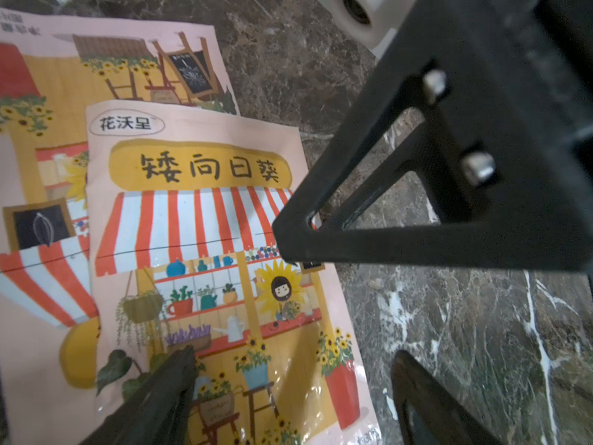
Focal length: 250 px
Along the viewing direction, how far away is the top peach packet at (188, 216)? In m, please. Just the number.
0.115

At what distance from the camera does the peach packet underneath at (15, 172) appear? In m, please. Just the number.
0.094

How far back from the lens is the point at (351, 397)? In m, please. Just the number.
0.124

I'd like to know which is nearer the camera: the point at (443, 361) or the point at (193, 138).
point at (193, 138)

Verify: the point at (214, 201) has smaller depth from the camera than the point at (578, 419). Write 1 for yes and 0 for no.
1

